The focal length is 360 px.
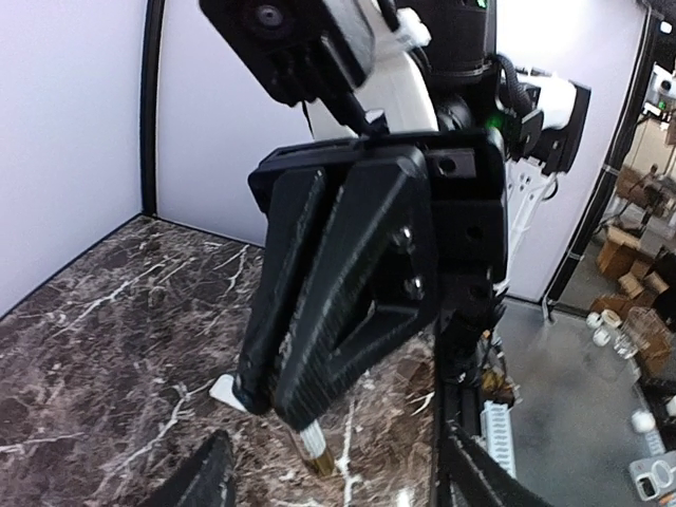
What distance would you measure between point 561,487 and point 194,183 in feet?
3.111

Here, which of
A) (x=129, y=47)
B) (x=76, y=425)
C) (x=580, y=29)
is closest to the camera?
(x=76, y=425)

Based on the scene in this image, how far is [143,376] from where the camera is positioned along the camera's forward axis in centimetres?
43.8

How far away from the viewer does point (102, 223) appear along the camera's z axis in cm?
71.5

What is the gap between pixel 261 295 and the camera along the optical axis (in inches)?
4.18

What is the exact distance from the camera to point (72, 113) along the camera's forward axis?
0.533 m

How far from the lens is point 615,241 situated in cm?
288.1

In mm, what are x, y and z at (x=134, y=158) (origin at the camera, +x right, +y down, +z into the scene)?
(-471, -233, 772)

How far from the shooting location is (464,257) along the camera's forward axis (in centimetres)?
13.5

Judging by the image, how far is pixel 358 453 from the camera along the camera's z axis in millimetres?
405

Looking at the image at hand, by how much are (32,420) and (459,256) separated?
1.703 ft

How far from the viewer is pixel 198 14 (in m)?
0.624

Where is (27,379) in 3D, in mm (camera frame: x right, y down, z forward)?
(-428, 177, 369)

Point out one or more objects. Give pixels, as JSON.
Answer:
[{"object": "battery", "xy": [315, 448]}]

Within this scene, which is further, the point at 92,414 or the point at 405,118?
the point at 92,414

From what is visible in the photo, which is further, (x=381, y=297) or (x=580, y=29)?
(x=580, y=29)

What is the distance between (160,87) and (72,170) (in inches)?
11.51
